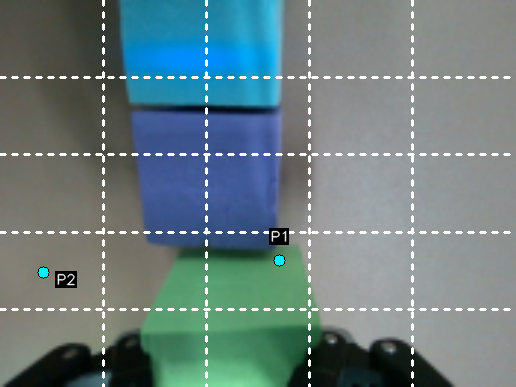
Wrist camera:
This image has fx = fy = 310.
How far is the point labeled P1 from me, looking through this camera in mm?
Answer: About 146 mm.
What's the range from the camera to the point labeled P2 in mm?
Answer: About 221 mm.
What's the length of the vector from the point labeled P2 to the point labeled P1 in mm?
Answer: About 182 mm.
